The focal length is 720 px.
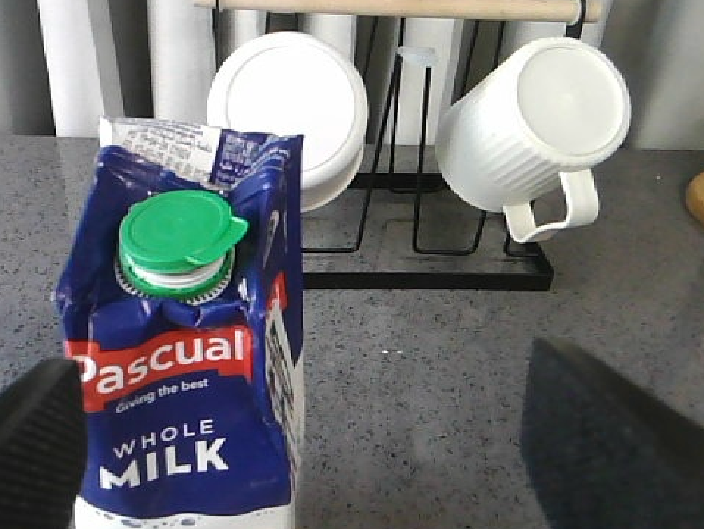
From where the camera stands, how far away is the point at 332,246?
504 millimetres

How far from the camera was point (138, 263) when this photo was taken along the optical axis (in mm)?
185

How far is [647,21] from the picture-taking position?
632 millimetres

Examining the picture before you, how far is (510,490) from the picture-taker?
36.8cm

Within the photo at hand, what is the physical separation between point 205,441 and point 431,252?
313 millimetres

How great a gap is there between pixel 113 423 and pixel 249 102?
0.219m

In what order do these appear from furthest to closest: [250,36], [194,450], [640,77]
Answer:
[640,77]
[250,36]
[194,450]

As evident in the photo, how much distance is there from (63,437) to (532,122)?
33.1 cm

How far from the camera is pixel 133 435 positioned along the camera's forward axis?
199mm

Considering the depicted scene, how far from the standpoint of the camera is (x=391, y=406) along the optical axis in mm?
402

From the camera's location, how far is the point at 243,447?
8.32 inches

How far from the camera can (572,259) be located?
530 millimetres

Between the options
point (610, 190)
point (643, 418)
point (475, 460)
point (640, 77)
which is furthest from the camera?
point (640, 77)

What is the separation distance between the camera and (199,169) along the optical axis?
217mm

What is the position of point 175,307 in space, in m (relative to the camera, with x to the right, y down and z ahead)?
(-0.046, 0.011, 0.186)

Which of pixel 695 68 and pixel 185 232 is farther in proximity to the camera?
pixel 695 68

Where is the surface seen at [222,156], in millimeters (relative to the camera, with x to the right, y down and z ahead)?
(-40, -34, 221)

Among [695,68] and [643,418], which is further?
[695,68]

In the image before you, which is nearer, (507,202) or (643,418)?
(643,418)

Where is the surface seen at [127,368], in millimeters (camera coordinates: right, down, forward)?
(-58, 27, 187)

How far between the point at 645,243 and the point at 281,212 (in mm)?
422

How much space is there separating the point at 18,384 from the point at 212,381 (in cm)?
11.1

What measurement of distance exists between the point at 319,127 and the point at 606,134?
153 mm
